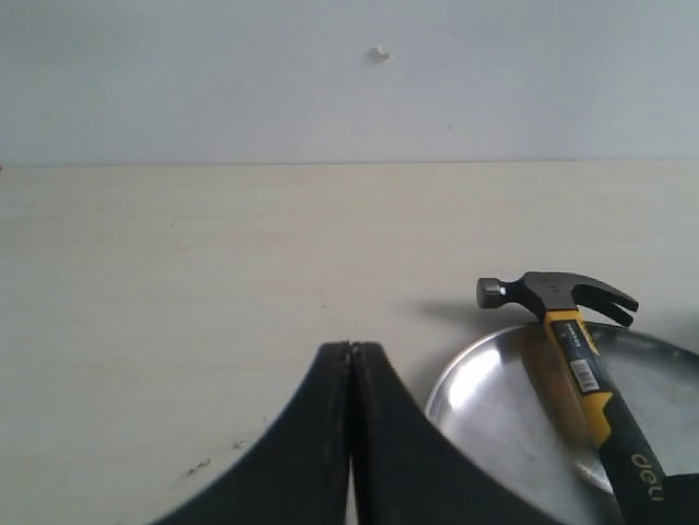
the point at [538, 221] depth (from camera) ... 540 mm
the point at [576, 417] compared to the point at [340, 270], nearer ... the point at [576, 417]
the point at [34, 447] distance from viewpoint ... 316 mm
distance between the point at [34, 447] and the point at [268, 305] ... 174 mm
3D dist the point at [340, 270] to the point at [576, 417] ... 208 mm
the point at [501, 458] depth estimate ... 325 mm
